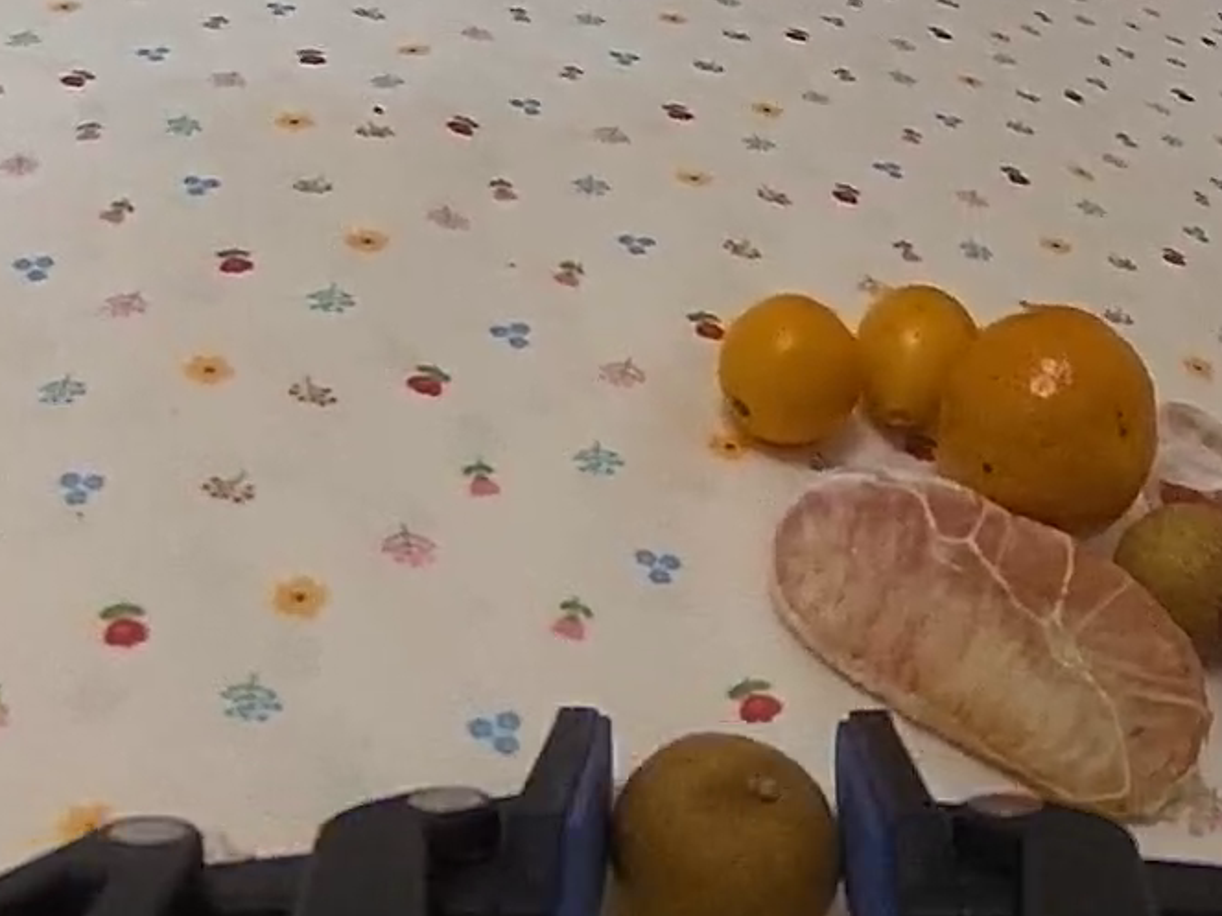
Which direction should the brownish-green kiwi near (x=721, y=848) be pushed, away from the camera or toward the camera, so it ends up the same distance from the lens as the peeled pomelo segment near (x=988, y=645)? Format: JSON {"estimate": "away from the camera"}
If the items were numbered upward starting from the bottom of the picture, which of the brownish-green kiwi near (x=721, y=848) or the peeled pomelo segment near (x=988, y=645) gets the larger number? Format: JSON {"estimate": "the peeled pomelo segment"}
If a function returns true when its first argument is farther from the camera, does `check(the peeled pomelo segment near (x=988, y=645), the brownish-green kiwi near (x=721, y=848))` return true? Format: JSON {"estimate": "yes"}
If a cloth is pulled across the picture starting from the left edge, which gets covered first: the brownish-green kiwi near (x=721, y=848) or the peeled pomelo segment near (x=988, y=645)? Format: JSON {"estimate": "the brownish-green kiwi"}
